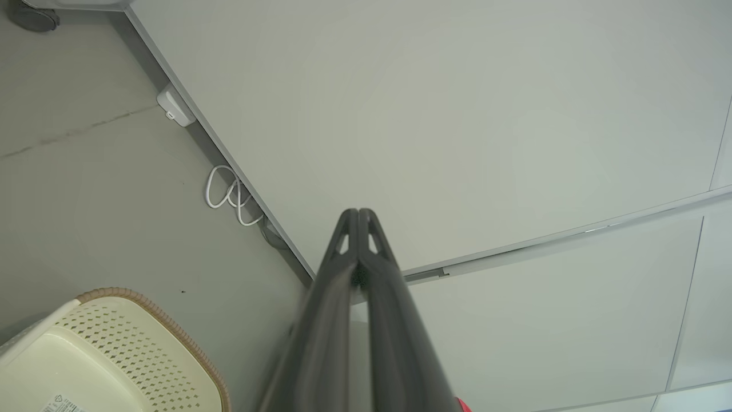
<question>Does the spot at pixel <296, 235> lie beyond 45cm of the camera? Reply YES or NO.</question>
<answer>YES.</answer>
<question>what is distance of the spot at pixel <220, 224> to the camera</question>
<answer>About 73.9cm.</answer>
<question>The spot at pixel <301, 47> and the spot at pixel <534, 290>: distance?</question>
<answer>About 100.5cm.</answer>
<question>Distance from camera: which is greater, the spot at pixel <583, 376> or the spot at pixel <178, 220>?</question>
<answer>The spot at pixel <583, 376>.</answer>
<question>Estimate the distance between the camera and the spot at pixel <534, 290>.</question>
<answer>About 92.8cm.</answer>
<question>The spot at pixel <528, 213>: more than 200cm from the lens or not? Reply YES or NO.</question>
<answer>NO.</answer>
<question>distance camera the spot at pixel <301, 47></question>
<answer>About 59.9cm.</answer>
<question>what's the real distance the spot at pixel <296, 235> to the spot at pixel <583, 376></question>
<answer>About 134.9cm.</answer>
